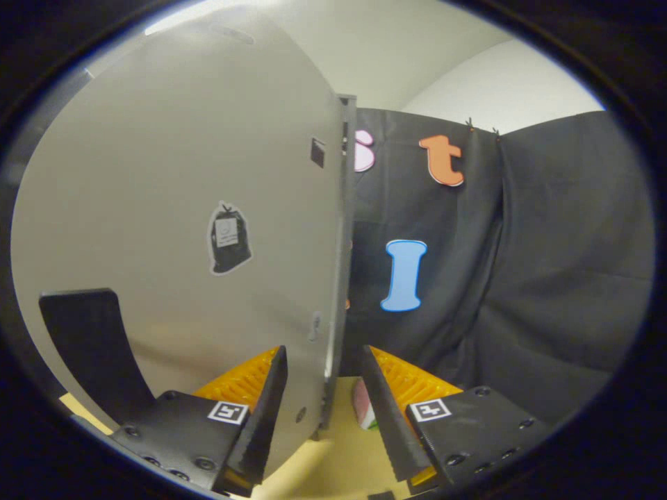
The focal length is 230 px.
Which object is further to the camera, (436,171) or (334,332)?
(436,171)

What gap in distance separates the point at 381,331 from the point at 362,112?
1076 millimetres

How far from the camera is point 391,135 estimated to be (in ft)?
2.69

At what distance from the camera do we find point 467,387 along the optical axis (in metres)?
0.74

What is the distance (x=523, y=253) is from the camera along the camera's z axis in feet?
2.21

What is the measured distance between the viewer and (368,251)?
0.83 meters

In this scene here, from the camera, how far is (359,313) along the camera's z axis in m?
0.84

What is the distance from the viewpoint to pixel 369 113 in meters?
0.83

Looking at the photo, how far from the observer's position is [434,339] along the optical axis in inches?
33.20

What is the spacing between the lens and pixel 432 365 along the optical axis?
2.838ft

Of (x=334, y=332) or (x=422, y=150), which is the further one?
(x=422, y=150)

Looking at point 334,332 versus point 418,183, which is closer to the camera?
point 334,332

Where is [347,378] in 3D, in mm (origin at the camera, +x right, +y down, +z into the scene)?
(58, 576, 756)

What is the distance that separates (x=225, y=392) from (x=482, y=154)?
1170mm

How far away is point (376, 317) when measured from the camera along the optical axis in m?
0.84

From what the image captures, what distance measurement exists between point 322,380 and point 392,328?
546mm

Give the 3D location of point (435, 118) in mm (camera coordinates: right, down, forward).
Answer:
(475, -704, 806)

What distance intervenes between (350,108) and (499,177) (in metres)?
0.83

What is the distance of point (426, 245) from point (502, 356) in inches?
25.11

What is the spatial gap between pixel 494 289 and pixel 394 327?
48.0 centimetres

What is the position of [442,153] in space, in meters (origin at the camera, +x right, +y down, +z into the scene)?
(0.461, -0.473, 0.801)
